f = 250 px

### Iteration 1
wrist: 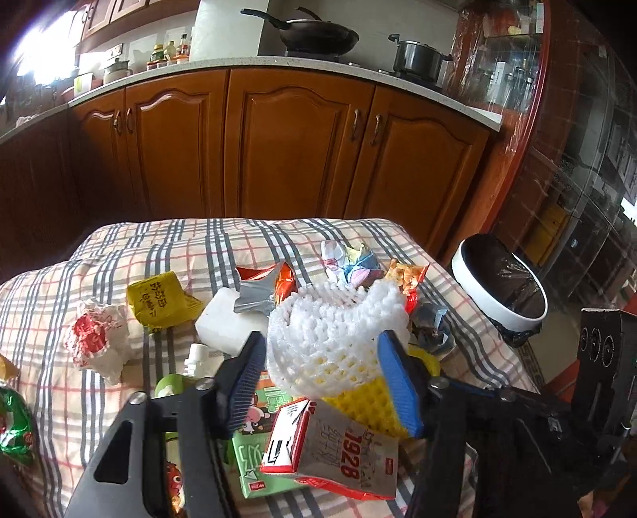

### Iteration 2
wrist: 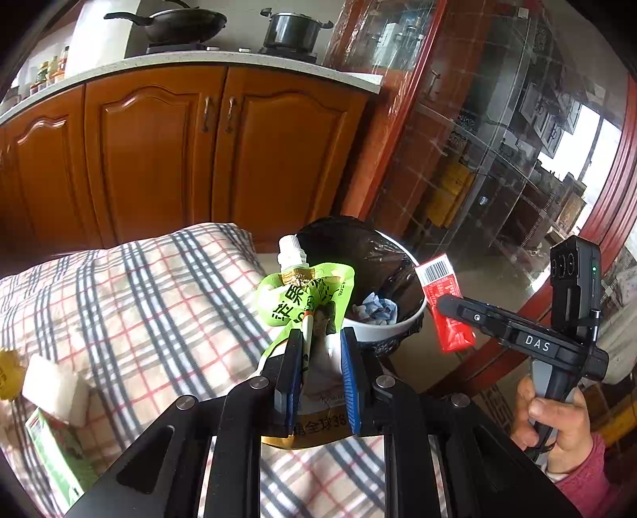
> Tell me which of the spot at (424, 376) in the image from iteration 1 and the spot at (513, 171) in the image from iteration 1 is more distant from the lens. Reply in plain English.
Out of the spot at (424, 376) in the image from iteration 1 and the spot at (513, 171) in the image from iteration 1, the one further from the camera is the spot at (513, 171) in the image from iteration 1.
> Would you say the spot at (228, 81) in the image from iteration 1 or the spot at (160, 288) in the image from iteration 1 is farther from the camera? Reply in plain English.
Between the spot at (228, 81) in the image from iteration 1 and the spot at (160, 288) in the image from iteration 1, the object deeper in the scene is the spot at (228, 81) in the image from iteration 1.
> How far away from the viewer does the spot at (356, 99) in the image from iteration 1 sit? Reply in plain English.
In camera coordinates, the spot at (356, 99) in the image from iteration 1 has a depth of 656 millimeters.
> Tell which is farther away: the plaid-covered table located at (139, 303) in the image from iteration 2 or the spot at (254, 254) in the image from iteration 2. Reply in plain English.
Of the plaid-covered table located at (139, 303) in the image from iteration 2 and the spot at (254, 254) in the image from iteration 2, the one farther from the camera is the spot at (254, 254) in the image from iteration 2.
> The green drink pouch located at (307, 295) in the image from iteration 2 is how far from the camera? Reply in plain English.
The green drink pouch located at (307, 295) in the image from iteration 2 lies at roughly 124 millimeters from the camera.
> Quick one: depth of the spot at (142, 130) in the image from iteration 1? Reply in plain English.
The distance between the camera and the spot at (142, 130) in the image from iteration 1 comes out to 677 millimeters.
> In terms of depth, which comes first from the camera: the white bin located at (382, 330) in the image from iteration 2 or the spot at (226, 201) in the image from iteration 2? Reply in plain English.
From the camera's viewpoint, the closer of the white bin located at (382, 330) in the image from iteration 2 and the spot at (226, 201) in the image from iteration 2 is the white bin located at (382, 330) in the image from iteration 2.
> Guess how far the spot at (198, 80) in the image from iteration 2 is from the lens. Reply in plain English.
The spot at (198, 80) in the image from iteration 2 lies at roughly 486 millimeters from the camera.
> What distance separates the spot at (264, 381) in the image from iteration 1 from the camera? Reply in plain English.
From where the picture was taken, the spot at (264, 381) in the image from iteration 1 is about 171 millimeters away.
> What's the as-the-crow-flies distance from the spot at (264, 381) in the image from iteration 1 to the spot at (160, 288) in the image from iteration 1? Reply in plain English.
The Euclidean distance from the spot at (264, 381) in the image from iteration 1 to the spot at (160, 288) in the image from iteration 1 measures 123 millimeters.
